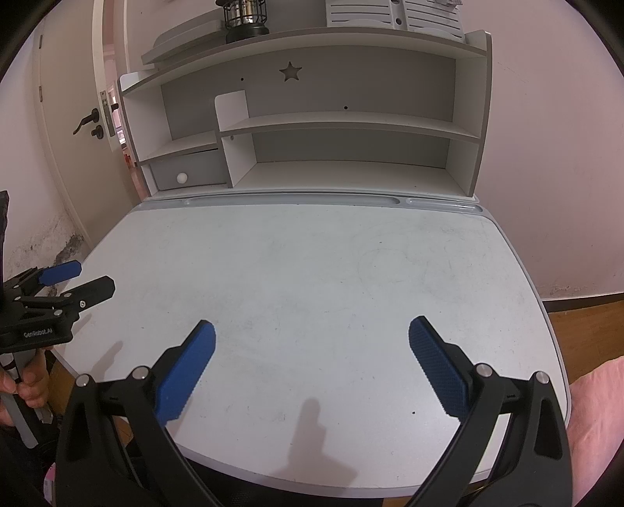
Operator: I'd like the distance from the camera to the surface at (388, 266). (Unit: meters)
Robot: 0.273m
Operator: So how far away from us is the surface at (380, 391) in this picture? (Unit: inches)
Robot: 6.7in
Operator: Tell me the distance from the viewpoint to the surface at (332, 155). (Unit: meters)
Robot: 0.533m
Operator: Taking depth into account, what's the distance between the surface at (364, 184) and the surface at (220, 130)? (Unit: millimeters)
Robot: 296mm
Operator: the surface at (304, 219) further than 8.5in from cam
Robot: yep
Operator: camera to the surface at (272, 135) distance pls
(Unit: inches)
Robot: 20.4in
